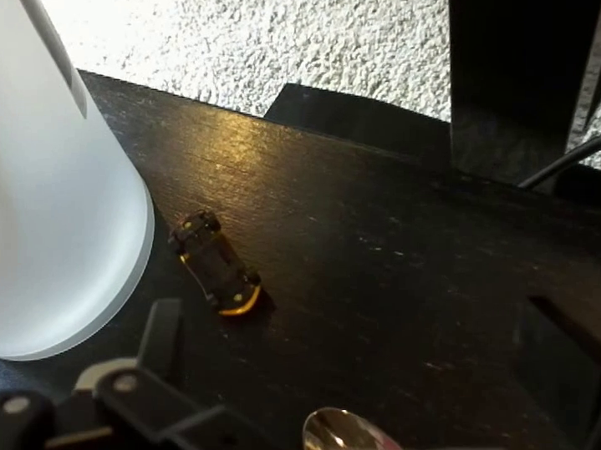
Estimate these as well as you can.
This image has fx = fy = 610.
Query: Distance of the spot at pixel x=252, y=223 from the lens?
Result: 37.8 centimetres
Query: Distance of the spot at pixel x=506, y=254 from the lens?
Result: 33.4 centimetres
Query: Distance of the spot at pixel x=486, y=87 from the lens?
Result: 52.2 centimetres
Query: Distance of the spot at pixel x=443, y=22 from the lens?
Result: 95.8 centimetres
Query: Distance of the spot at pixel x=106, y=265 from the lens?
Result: 35.0 centimetres
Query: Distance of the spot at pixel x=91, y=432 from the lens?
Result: 10.7 centimetres
